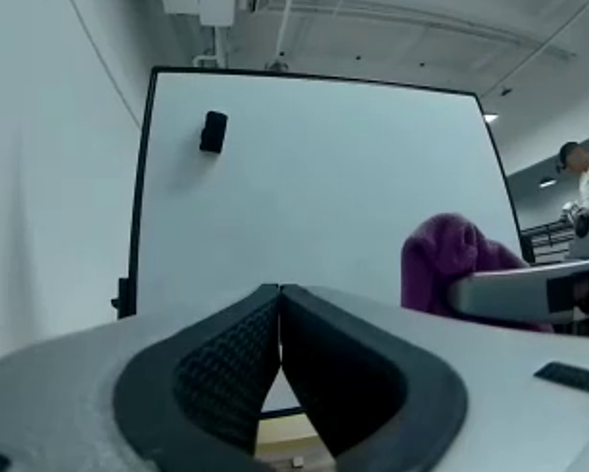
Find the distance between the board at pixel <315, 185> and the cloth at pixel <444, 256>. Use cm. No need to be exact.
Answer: 60
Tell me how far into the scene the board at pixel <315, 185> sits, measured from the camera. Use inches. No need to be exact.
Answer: 30
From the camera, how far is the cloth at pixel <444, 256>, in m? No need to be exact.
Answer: 0.17
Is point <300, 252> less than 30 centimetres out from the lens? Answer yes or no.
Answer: No.
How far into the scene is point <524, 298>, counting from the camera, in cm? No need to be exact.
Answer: 15
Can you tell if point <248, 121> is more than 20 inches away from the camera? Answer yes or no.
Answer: Yes.
